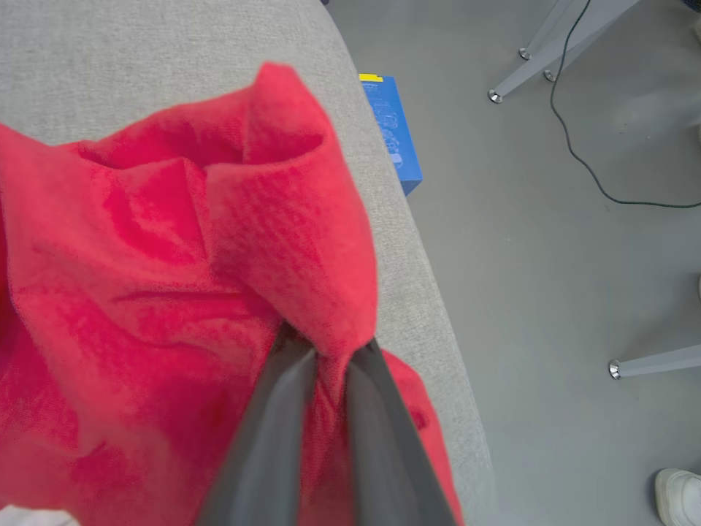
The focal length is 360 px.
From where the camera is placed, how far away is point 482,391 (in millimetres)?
780

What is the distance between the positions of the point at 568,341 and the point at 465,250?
371mm

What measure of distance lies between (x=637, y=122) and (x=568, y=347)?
96.6 cm

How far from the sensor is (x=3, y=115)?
16.5 centimetres

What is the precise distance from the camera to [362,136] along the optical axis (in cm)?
26.8

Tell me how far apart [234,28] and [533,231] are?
101.7 centimetres

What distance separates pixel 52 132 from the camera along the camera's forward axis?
17.3 cm

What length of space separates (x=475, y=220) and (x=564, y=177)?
438 millimetres

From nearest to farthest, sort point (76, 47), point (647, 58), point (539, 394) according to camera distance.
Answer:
1. point (76, 47)
2. point (539, 394)
3. point (647, 58)

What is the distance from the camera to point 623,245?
1.142 m

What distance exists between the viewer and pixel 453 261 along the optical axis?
89.3cm

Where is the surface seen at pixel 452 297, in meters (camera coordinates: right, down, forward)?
(0.229, 0.079, 0.847)

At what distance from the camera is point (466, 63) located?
1220mm

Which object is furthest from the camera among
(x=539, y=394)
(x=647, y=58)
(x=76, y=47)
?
(x=647, y=58)

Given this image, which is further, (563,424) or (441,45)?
(441,45)

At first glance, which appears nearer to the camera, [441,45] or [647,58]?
[441,45]

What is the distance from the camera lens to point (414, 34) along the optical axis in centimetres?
115.4

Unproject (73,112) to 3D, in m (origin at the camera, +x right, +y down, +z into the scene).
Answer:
(-0.154, -0.084, 0.181)

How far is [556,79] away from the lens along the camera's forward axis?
1.351 m

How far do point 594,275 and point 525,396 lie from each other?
46.7 cm

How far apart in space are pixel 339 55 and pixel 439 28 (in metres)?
1.176

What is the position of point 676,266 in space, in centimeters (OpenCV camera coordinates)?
(95.7, 0.9, 112.8)
